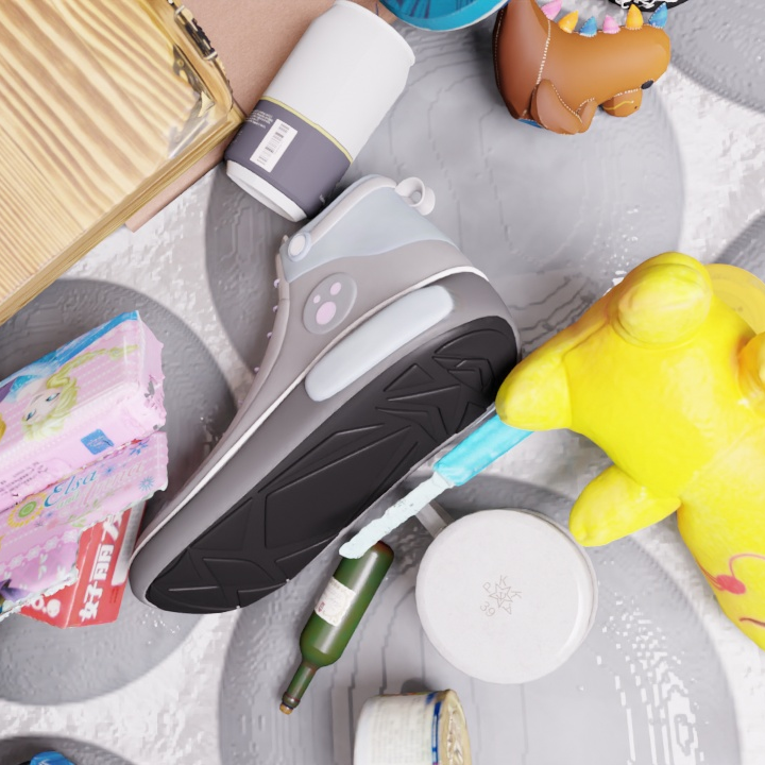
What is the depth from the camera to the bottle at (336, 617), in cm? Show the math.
Edge pixels: (377, 542), (283, 713)
Real size across the view ≈ 10.5 cm
Size in the image = √((377 - 283)² + (713 - 542)²) = 195 px
Focal length ≈ 970 px
Distance from the camera = focal length × real size / size in the image = 970 × 10.5 / 195 = 52.2 cm
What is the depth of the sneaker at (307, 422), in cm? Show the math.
Edge pixels: (130, 588), (489, 281)
Real size across the view ≈ 26.0 cm
Size in the image = √((489 - 130)² + (588 - 281)²) = 472 px
Distance from the camera = focal length × real size / size in the image = 970 × 26.0 / 472 = 53.4 cm
